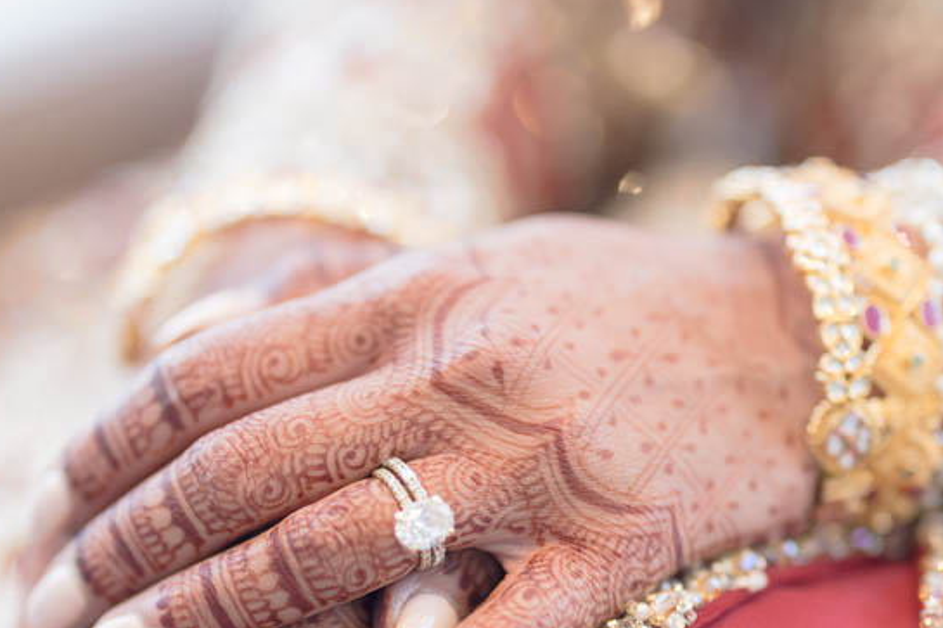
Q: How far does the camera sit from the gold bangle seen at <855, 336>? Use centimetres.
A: The gold bangle seen at <855, 336> appears at a camera distance of 35.0 centimetres.
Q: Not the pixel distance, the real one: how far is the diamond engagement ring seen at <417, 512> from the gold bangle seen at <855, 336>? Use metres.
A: A straight line from the diamond engagement ring seen at <417, 512> to the gold bangle seen at <855, 336> would be 0.102 metres long.
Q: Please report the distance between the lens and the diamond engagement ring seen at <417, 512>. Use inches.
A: The diamond engagement ring seen at <417, 512> has a depth from the camera of 12.2 inches.
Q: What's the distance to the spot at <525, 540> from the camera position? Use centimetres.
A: The camera is separated from the spot at <525, 540> by 32.1 centimetres.
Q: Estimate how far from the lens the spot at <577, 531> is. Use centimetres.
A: From where the picture was taken, the spot at <577, 531> is about 32.2 centimetres away.
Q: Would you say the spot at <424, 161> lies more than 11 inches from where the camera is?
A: Yes
